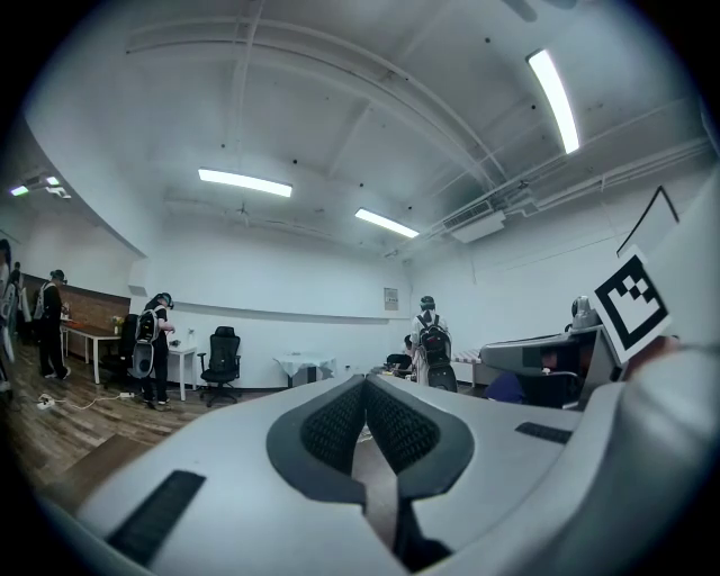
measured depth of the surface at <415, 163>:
7.5 ft
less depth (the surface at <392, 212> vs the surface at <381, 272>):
The surface at <392, 212>
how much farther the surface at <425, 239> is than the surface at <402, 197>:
2.3 ft
